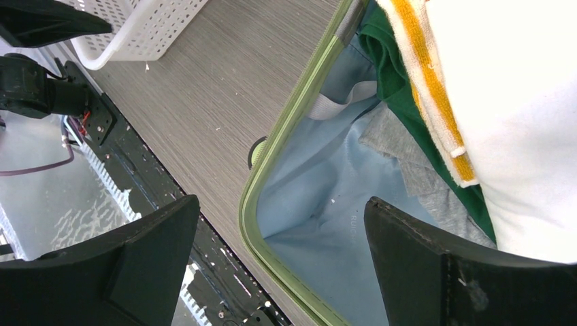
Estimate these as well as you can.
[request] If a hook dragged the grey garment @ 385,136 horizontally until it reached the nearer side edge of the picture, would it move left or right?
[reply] right
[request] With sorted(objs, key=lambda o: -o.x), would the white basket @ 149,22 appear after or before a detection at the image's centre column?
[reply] after
